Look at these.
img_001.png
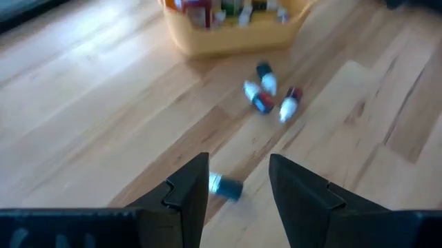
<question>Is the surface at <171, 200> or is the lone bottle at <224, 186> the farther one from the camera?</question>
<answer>The lone bottle at <224, 186></answer>
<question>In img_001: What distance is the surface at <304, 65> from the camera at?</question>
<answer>327 mm</answer>
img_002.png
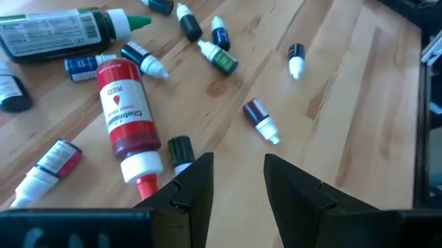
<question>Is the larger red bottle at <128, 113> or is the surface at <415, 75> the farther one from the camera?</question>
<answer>The surface at <415, 75></answer>
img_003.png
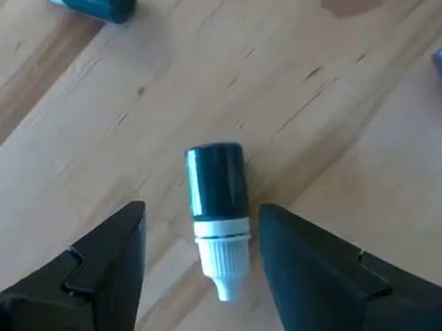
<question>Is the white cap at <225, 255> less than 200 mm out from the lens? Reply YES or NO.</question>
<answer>YES</answer>
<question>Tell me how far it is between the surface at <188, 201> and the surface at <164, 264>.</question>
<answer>24 mm</answer>
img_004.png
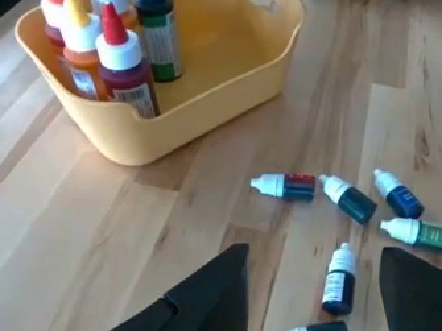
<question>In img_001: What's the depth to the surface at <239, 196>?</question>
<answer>223 mm</answer>
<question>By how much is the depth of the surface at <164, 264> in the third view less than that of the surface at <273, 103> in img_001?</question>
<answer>141 mm</answer>
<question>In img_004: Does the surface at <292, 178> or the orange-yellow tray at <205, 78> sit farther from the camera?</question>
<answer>The orange-yellow tray at <205, 78></answer>
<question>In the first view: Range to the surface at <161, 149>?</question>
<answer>258 mm</answer>
